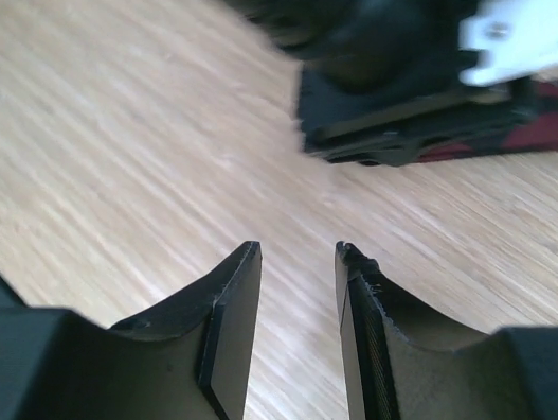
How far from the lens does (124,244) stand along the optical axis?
0.297 m

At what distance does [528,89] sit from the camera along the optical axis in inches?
5.59

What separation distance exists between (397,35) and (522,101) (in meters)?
0.052

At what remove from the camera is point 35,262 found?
1.021 ft

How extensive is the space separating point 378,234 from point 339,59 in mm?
138

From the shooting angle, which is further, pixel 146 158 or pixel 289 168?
pixel 146 158

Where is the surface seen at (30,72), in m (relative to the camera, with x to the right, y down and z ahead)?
(-0.206, -0.114, 0.353)

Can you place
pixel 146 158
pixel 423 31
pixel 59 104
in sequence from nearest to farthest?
1. pixel 423 31
2. pixel 146 158
3. pixel 59 104

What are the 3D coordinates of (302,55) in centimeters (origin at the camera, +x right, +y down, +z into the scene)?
(0.8, -5.4, 14.3)

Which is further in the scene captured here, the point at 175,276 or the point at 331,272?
the point at 175,276

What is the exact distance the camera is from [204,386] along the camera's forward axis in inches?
2.89

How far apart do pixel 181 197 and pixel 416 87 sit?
190mm

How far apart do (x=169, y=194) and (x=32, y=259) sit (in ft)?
0.377

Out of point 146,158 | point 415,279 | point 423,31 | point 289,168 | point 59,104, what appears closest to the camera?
point 423,31

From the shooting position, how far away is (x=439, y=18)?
141 millimetres

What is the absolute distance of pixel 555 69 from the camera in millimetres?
252

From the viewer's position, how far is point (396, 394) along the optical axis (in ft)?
0.197

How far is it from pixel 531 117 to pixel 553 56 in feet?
0.099

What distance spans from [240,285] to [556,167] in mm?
228

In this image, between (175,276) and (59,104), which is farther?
(59,104)

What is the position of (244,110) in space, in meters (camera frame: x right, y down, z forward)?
(-0.025, -0.071, 0.298)

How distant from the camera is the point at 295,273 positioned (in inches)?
10.36

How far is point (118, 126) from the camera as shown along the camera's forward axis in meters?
0.320
